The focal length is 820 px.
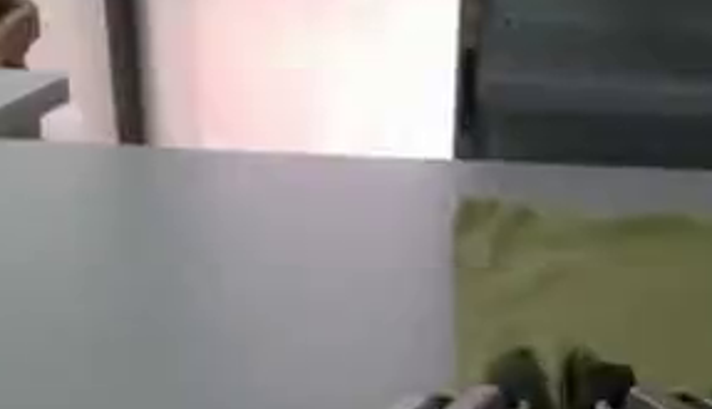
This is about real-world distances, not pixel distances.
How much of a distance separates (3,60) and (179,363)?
3.759 ft

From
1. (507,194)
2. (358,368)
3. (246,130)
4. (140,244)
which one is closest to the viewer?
(358,368)

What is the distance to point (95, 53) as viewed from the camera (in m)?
1.805

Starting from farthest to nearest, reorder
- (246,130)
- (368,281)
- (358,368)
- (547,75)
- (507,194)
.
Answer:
(246,130) > (547,75) > (507,194) > (368,281) > (358,368)

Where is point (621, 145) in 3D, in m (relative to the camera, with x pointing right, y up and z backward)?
(0.480, 0.107, -1.421)

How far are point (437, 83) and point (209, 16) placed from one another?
48.0cm

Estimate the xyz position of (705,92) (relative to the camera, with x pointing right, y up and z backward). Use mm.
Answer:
(465, 148, -1024)

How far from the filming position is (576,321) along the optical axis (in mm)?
345

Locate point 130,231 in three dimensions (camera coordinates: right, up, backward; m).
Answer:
(-0.112, -0.013, -0.446)

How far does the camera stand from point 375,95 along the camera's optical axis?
171.2cm

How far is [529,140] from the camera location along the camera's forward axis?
1442mm

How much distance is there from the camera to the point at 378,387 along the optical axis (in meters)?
0.306

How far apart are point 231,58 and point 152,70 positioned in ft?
0.554

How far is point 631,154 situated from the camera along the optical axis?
4.694 ft

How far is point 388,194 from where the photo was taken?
0.493 m

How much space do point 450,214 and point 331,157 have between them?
0.124 metres

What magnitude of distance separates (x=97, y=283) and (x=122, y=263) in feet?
0.069

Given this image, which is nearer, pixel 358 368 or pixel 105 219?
pixel 358 368

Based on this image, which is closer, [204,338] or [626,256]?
[204,338]

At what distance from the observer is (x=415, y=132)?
5.632 ft

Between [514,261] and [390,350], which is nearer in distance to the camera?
[390,350]

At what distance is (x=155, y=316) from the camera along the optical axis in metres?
0.362

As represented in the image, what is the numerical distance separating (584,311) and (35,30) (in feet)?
4.412
